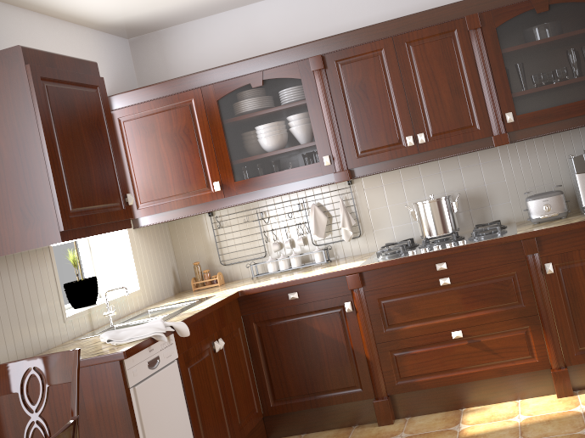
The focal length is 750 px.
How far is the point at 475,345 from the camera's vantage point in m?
3.76

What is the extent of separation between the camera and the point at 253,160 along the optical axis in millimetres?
4130

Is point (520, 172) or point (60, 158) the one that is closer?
point (60, 158)

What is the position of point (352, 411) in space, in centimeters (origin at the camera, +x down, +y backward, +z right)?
(100, -399, 32)

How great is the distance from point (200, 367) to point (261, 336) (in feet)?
2.03

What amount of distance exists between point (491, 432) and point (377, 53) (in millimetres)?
1943

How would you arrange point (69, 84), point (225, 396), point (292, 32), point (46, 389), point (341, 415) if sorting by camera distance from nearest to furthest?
point (46, 389) → point (69, 84) → point (225, 396) → point (341, 415) → point (292, 32)

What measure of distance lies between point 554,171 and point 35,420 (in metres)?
3.00

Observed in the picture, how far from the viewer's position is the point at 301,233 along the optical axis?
4.52 metres

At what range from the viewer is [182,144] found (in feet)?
13.9

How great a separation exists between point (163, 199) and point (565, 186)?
226cm

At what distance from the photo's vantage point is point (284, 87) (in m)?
4.05

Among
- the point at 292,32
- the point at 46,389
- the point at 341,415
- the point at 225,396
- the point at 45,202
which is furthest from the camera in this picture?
the point at 292,32

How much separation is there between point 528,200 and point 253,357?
1674 mm

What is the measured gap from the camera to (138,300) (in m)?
4.29

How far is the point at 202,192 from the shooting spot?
4234 millimetres

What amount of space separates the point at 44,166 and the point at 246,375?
163cm

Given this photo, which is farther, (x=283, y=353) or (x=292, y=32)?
(x=292, y=32)

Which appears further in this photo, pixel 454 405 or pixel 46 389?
pixel 454 405

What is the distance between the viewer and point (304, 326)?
4.00 metres

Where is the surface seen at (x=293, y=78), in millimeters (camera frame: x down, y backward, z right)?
(-760, -4027, 4)

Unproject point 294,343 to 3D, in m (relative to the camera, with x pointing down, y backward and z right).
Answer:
(0.65, -4.03, 0.01)

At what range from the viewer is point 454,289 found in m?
3.77
